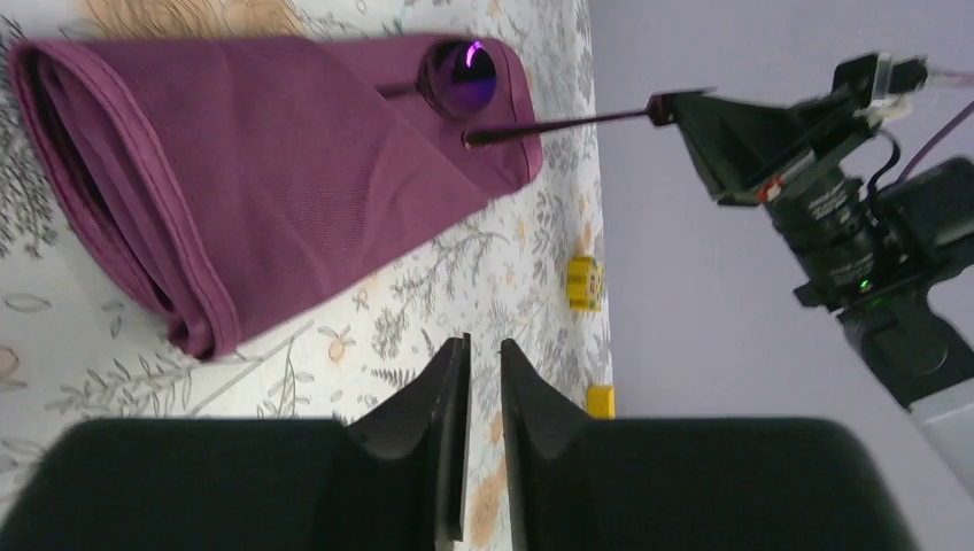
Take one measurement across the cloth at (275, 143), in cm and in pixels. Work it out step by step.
Actual size ≈ 9.1 cm
Endpoints: (274, 38), (278, 323)
Apparent size = sqrt((278 - 274)^2 + (323 - 38)^2) = 285 px
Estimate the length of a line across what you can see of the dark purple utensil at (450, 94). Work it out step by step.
Actual size ≈ 3.7 cm
Endpoints: (423, 59), (468, 117)
Apparent size = sqrt((468 - 423)^2 + (117 - 59)^2) = 73 px
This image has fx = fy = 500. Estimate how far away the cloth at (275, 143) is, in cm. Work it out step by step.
Distance from the camera = focal length * actual size / apparent size = 500 * 9.1 / 285 = 16.0 cm
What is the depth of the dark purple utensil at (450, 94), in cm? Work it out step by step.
Distance from the camera = focal length * actual size / apparent size = 500 * 3.7 / 73 = 25.3 cm
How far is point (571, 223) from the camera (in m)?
0.498
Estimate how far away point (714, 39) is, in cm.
55.8
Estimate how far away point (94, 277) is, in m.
0.127
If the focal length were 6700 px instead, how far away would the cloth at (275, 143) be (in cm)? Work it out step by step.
Distance from the camera = focal length * actual size / apparent size = 6700 * 9.1 / 285 = 213.9 cm
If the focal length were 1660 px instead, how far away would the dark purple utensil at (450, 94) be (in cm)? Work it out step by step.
Distance from the camera = focal length * actual size / apparent size = 1660 * 3.7 / 73 = 84.1 cm
